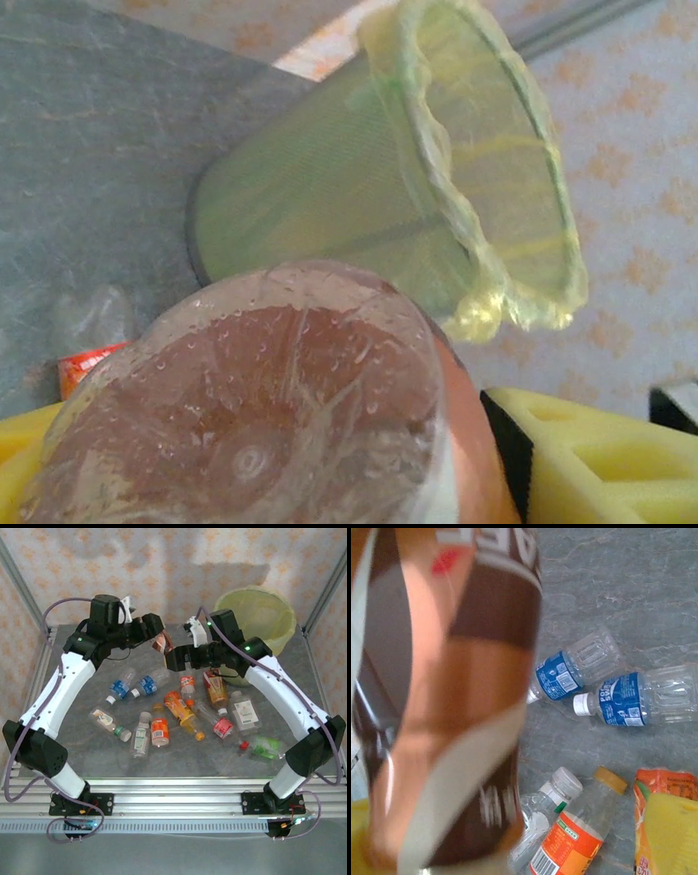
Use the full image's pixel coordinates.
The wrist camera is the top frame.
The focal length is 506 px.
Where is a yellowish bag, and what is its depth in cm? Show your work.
Pixel: (478, 165)
Edges: (188, 226), (555, 143)
Size in pixels = √((555 - 188)² + (226 - 143)²) = 376 px
Real size ≈ 36.1 cm
Depth = focal length × real size / size in pixels = 506 × 36.1 / 376 = 48.6 cm
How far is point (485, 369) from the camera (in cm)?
75.9
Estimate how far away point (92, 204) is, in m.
0.434
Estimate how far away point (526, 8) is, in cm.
65.7
